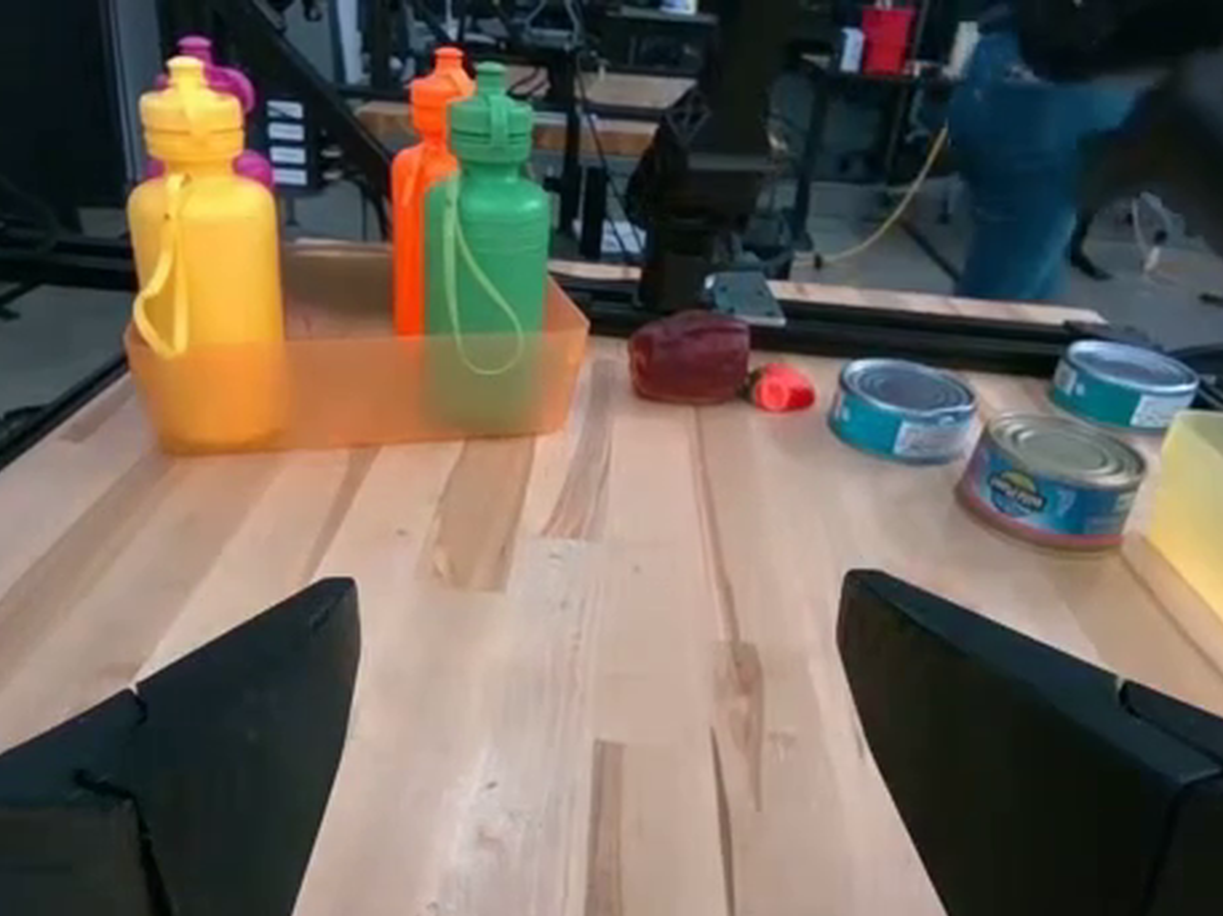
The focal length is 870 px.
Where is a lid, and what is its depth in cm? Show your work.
Position in the image: (492, 118)
Opposite edges: (491, 65), (491, 161)
Apparent size = 161 - 65 = 96 px
Actual size ≈ 5.3 cm
Distance from the camera = focal length · actual size / apparent size = 870 · 5.3 / 96 = 48.0 cm
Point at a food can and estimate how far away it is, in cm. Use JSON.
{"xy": [1050, 484], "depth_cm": 43.7}
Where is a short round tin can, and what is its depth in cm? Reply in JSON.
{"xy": [901, 415], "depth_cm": 51.5}
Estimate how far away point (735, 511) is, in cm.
46.7
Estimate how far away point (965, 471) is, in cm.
52.1
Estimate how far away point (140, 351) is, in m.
0.45
